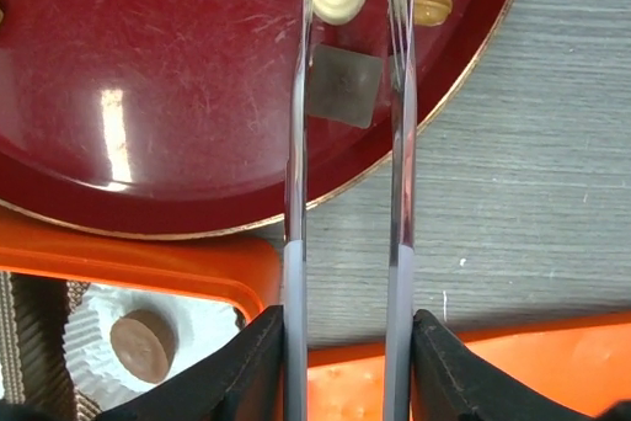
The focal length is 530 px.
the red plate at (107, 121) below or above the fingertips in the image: above
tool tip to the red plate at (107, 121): 15.3 cm
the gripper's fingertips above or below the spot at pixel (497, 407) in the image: above
